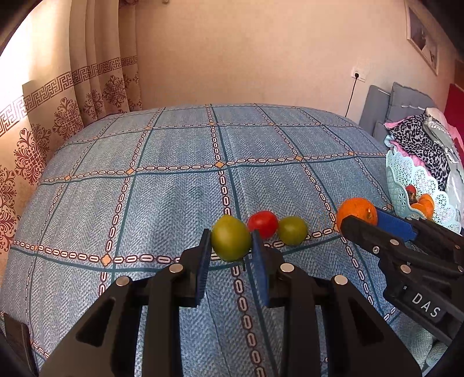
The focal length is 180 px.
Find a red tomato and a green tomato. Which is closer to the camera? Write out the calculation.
Red tomato: at (264, 221), depth: about 15.7 cm
Green tomato: at (231, 237), depth: about 11.0 cm
Comparison: 11.0 < 15.7
Closer: green tomato
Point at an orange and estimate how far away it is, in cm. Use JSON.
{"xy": [360, 207], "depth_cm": 11.5}
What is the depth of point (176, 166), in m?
0.239
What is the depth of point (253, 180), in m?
0.229
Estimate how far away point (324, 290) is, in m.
0.065
